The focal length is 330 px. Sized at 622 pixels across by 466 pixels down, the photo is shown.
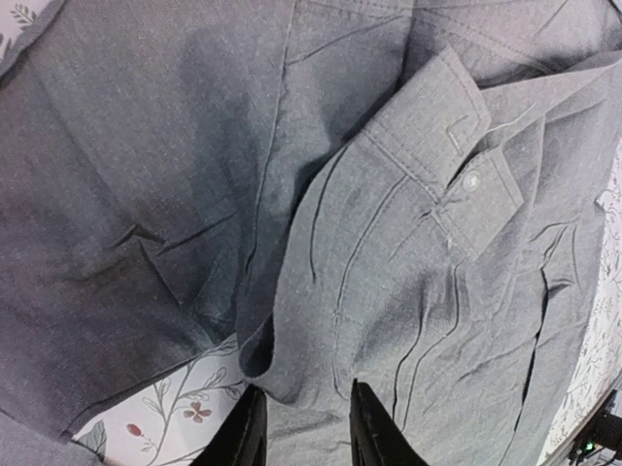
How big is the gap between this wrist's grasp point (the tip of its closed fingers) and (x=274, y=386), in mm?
44

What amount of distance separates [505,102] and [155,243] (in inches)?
6.45

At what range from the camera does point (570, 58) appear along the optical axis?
11.6 centimetres

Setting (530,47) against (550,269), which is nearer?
(530,47)

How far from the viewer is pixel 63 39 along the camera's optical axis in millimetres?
101

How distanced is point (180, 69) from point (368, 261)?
4.64 inches

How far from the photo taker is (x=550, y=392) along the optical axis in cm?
24.3

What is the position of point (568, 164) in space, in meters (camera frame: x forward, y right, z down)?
(0.162, 0.164, -0.040)

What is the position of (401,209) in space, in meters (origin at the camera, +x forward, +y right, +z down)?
(0.138, 0.040, -0.008)

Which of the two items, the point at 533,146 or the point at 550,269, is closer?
the point at 533,146

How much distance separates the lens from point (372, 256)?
143 millimetres

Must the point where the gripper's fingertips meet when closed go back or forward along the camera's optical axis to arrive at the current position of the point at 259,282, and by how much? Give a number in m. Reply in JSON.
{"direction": "forward", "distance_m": 0.042}

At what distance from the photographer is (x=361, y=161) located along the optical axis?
124mm

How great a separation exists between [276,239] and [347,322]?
5.1 centimetres

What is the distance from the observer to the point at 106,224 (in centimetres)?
11.6

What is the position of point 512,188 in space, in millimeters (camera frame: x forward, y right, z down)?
(153, 109, -21)

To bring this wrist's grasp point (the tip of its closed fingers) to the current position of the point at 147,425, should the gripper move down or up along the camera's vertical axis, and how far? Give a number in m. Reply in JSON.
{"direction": "down", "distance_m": 0.040}

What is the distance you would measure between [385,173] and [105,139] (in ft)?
0.377

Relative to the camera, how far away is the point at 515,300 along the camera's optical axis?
20.7 centimetres

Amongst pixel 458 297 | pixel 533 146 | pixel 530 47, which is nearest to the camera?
pixel 530 47

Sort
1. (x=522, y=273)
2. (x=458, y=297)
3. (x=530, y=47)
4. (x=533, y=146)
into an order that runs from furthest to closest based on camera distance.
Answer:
(x=522, y=273) → (x=458, y=297) → (x=533, y=146) → (x=530, y=47)

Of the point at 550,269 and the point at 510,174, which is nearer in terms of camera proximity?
the point at 510,174

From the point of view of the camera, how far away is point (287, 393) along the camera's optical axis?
0.136 m

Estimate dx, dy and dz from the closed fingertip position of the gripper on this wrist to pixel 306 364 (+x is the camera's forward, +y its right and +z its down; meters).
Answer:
(0.043, -0.001, 0.008)

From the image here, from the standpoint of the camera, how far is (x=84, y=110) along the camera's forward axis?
0.110 m

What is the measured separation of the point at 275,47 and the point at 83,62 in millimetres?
86

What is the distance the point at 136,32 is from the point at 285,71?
0.230 feet
